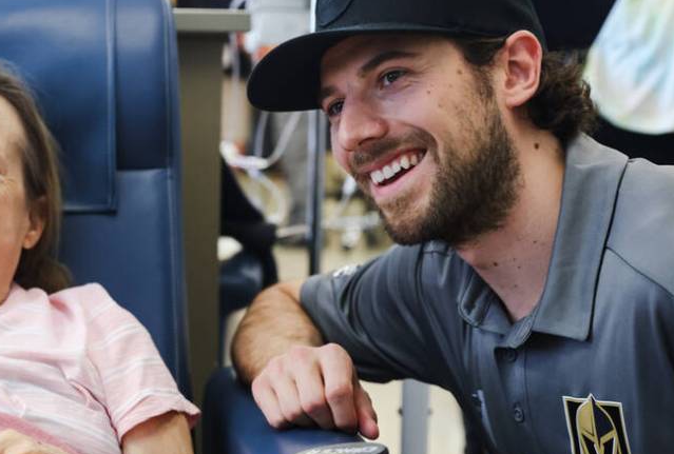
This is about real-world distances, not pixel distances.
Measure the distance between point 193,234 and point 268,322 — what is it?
1.64ft

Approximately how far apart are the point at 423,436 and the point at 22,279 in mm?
792

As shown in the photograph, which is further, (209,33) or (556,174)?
(209,33)

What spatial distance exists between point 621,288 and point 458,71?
30 centimetres

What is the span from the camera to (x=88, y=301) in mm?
1606

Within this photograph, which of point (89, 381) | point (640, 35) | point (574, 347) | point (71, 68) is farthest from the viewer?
point (640, 35)

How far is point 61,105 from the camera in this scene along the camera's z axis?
1.74 metres

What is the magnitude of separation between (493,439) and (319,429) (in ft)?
0.69

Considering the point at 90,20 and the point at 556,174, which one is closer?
the point at 556,174

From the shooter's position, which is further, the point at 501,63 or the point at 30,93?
the point at 30,93

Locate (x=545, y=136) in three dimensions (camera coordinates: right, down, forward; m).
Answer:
(0.24, -0.10, 1.38)

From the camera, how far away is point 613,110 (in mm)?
2235

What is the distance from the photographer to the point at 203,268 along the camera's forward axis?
208 cm

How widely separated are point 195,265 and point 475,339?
0.82 meters

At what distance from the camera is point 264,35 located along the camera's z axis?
108 inches

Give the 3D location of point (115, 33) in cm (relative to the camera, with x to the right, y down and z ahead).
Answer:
(-33, -29, 177)

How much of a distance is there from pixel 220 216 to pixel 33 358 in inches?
36.5

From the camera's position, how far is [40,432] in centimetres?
136

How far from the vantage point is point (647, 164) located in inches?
51.2

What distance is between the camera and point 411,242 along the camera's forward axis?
133cm

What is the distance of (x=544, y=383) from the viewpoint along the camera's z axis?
1268 mm

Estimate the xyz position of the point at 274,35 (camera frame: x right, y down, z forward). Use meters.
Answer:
(-0.14, -0.44, 2.71)

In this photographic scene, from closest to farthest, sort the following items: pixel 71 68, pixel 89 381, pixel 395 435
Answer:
pixel 89 381
pixel 71 68
pixel 395 435
